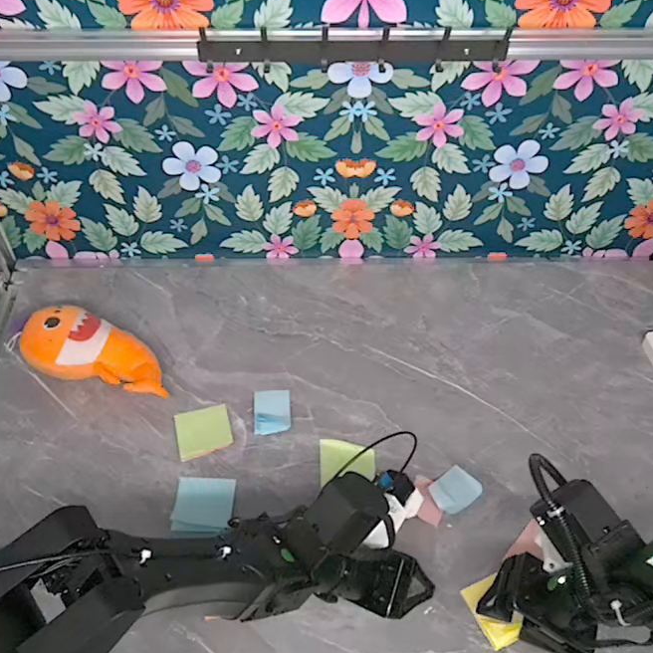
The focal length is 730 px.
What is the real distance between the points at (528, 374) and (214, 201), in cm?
56.0
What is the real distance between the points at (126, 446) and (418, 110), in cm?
63.3
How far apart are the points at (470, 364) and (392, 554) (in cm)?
41.1
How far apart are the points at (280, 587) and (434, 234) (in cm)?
73.6
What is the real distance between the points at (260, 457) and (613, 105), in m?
0.707
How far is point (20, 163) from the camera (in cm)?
111.0
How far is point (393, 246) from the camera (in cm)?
124.3
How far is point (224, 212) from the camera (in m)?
1.195
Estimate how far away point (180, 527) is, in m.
0.930
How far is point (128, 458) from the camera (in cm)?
100.5
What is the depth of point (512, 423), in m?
1.038
